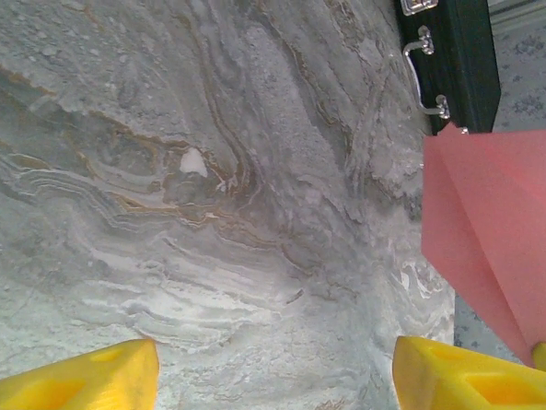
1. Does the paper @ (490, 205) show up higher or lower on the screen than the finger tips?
Higher
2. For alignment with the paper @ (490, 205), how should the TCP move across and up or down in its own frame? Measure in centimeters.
Right: 16 cm; down: 3 cm
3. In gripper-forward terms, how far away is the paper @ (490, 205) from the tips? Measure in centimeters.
18 cm
